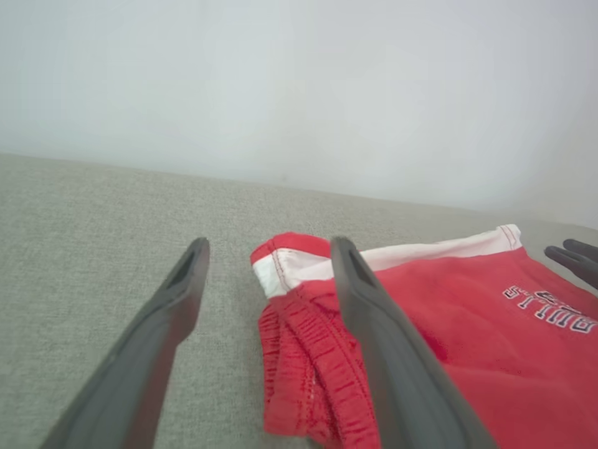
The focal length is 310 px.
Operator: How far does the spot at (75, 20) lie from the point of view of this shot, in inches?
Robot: Roughly 12.0 in from the viewpoint.
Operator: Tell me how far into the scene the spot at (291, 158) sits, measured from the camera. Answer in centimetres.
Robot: I'd estimate 46.3 cm.
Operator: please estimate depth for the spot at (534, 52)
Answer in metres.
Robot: 0.451 m or so.
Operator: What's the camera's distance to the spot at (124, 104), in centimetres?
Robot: Maybe 36.4 cm.
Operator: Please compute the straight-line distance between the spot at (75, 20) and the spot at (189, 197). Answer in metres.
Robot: ~0.257 m
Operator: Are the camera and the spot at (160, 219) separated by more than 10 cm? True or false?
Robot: true
